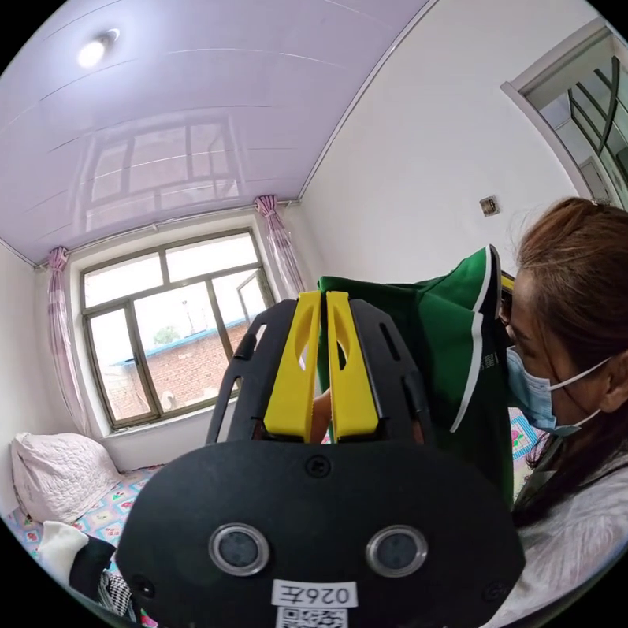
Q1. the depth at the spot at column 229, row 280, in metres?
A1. 2.67 metres

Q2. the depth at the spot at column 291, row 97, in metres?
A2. 1.35 metres

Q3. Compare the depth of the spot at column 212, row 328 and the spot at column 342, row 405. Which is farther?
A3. The spot at column 212, row 328

